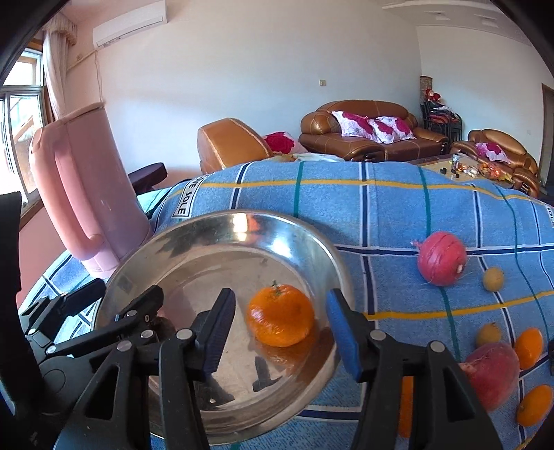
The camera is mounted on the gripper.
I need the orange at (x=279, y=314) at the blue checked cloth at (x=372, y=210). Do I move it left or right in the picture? right
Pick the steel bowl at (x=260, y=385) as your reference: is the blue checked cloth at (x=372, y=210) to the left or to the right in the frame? right
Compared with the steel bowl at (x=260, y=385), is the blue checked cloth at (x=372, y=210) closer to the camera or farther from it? farther
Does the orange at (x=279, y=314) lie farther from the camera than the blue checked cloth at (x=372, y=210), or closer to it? closer
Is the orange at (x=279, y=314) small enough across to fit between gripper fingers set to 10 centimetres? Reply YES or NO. YES
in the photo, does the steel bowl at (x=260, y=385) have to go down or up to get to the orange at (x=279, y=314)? up
